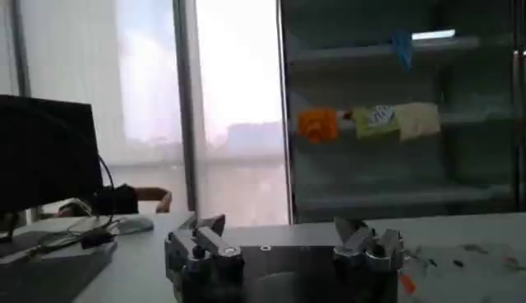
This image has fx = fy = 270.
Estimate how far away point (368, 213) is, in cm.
160.3
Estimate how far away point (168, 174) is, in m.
1.970
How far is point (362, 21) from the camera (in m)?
1.605
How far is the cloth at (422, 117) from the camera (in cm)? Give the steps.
True size ≈ 19.1 cm
Edges: (398, 123), (438, 114)
Size in pixels = √((438 - 398)² + (123 - 114)²) = 41 px
Distance from the camera = focal length · true size / size in pixels = 270 · 19.1 / 41 = 125.8 cm
